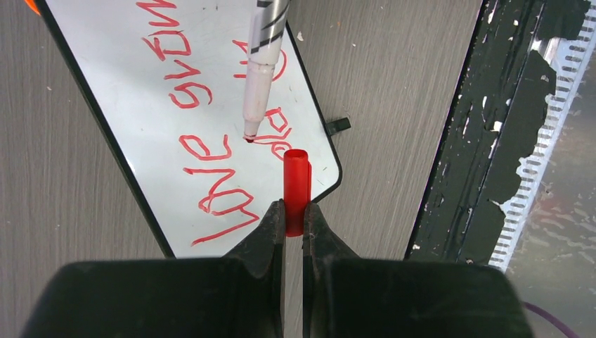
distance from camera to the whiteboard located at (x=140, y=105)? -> The whiteboard located at (x=140, y=105) sits about 217 mm away.
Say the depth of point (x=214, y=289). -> Estimated at 32 mm.
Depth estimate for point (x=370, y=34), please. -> 348 mm from the camera.
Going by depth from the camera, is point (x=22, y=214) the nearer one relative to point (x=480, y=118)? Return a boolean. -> False
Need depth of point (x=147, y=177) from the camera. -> It's 215 mm away.
